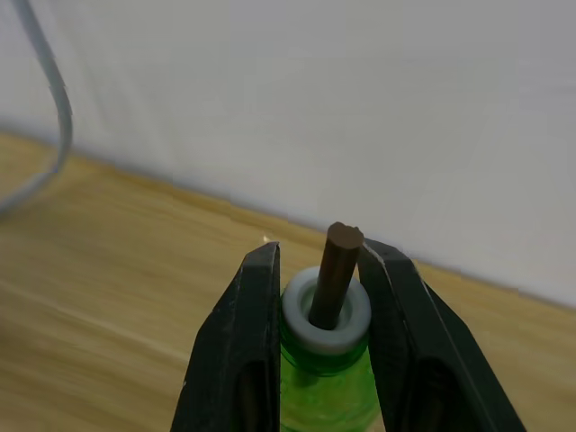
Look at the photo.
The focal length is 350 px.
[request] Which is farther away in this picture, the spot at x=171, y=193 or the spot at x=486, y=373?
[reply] spot at x=171, y=193
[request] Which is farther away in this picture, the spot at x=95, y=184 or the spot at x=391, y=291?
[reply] spot at x=95, y=184
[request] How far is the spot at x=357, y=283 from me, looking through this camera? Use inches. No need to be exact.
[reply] 3
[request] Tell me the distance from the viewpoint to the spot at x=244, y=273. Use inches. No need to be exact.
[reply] 3
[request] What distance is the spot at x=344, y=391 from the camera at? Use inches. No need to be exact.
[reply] 3
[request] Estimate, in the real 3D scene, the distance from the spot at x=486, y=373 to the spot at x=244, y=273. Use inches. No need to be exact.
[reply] 2
